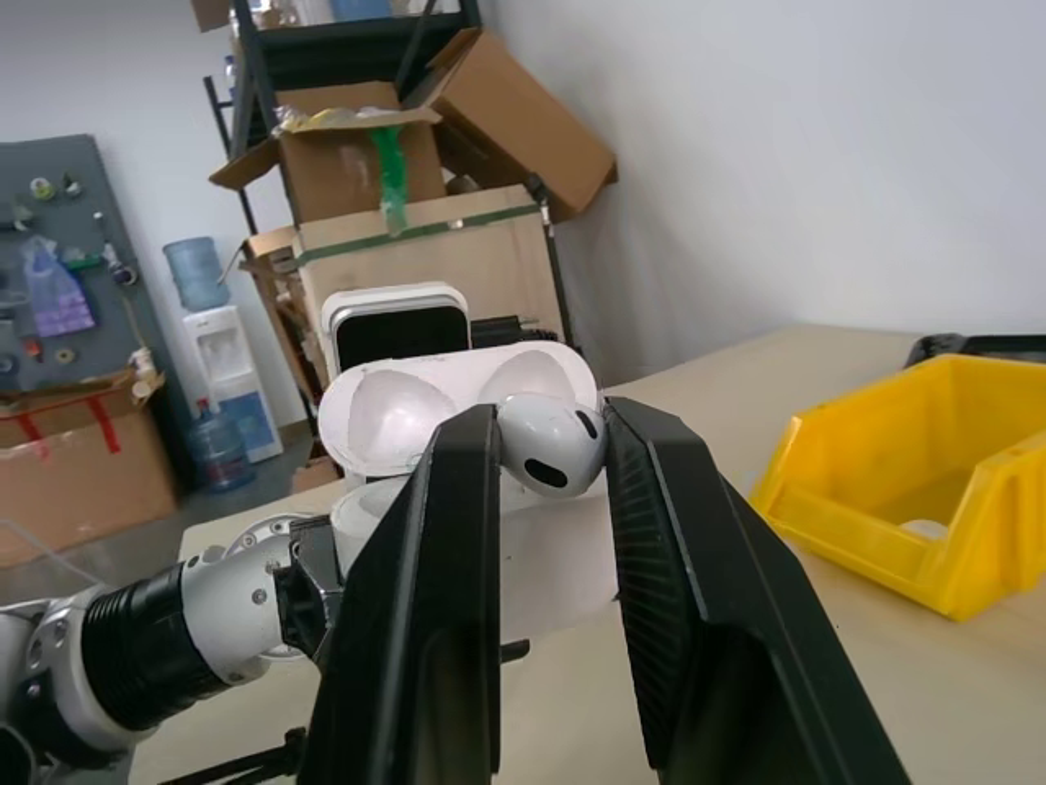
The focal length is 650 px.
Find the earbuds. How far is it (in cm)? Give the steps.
Pixel: (548, 447)
Edges: (551, 396), (551, 497)
Size in the image = 497 - 396 = 101 px
True size ≈ 1.5 cm
Depth = focal length × true size / size in the image = 650 × 1.5 / 101 = 9.7 cm
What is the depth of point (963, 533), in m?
0.299
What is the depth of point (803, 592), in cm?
6.2
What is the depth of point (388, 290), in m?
0.221
